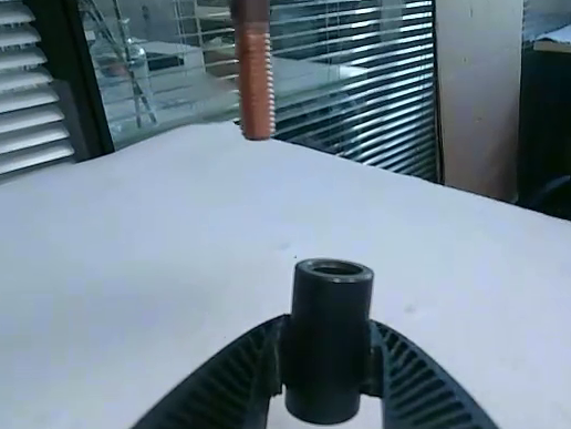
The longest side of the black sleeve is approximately 4.2 cm.
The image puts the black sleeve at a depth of 12.4 cm.
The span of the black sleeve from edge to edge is 2.3 cm.
